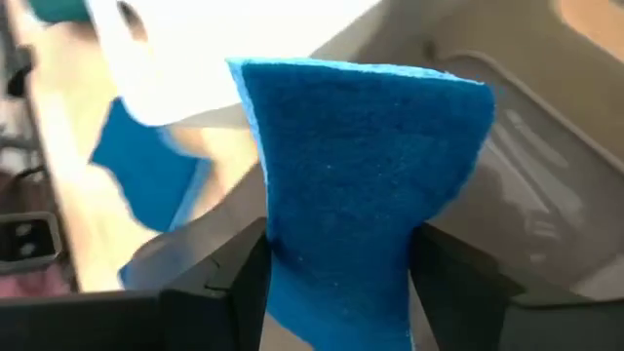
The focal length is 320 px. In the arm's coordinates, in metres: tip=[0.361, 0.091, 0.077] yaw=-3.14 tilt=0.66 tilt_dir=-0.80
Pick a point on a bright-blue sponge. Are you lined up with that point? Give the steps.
Bright-blue sponge: pixel (366, 175)
Where the gripper would land if lowered vertically: (344, 232)
Error right in the image ≈ 0.016 m
Error up in the image ≈ 0.017 m
Image right, in the arm's axes = (cos(yaw), sin(yaw)) = (cos(-3.14), sin(-3.14)) = (-1.000, -0.002)
Image up, in the arm's axes = (-sin(yaw), cos(yaw)) = (0.002, -1.000)
Move = error right × image right + error up × image up = 0.016 × (-1.000, -0.002) + 0.017 × (0.002, -1.000) = (-0.016, -0.017) m
Goal = tip + move = (0.361, 0.091) + (-0.016, -0.017) = (0.345, 0.074) m
Length of the move = √((-0.016)² + (-0.017)²) = 0.023 m
Lined up (within 0.02 m)? 0.023 ≥ 0.02, so no
